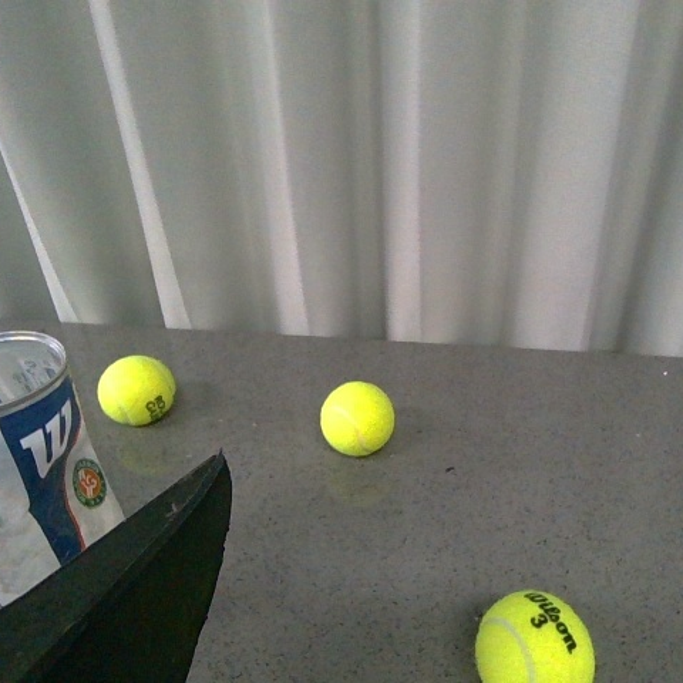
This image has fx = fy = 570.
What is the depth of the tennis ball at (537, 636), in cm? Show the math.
Actual size ≈ 6.4 cm
Edge pixels: (477, 636), (589, 636)
Size in pixels = 589 − 477 = 112 px
Distance = focal length × actual size ÷ size in pixels = 570 × 6.4 ÷ 112 = 32.6 cm
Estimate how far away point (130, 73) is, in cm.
56.9
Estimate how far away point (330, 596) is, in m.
0.399
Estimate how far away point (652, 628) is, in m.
0.381
